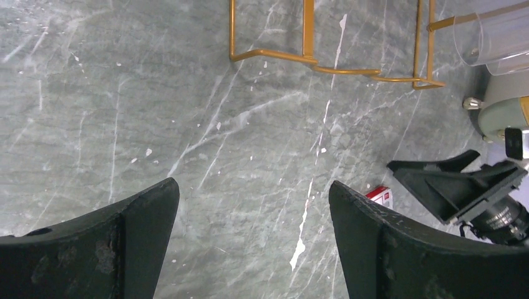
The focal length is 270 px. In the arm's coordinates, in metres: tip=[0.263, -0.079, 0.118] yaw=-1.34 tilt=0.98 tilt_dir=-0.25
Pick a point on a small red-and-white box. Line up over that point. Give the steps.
Small red-and-white box: at (380, 195)
Going straight down, the gripper lands at: (185, 163)
Offset right in the image: about 0.289 m
Offset up in the image: about -0.062 m
Image right, in the arm's axes = (cos(yaw), sin(yaw)) = (cos(-1.34), sin(-1.34)) = (0.229, -0.973)
Image up, in the arm's axes = (-sin(yaw), cos(yaw)) = (0.973, 0.229)
Move = offset right * image right + offset up * image up = 0.289 * (0.229, -0.973) + (-0.062) * (0.973, 0.229) = (0.006, -0.295) m
New position = tip + move = (0.263, -0.079) + (0.006, -0.295) = (0.269, -0.374) m
Distance to move = sqrt(0.006^2 + (-0.295)^2) = 0.295 m
Lined up before moving (within 0.02 m)? 0.295 >= 0.02, so no
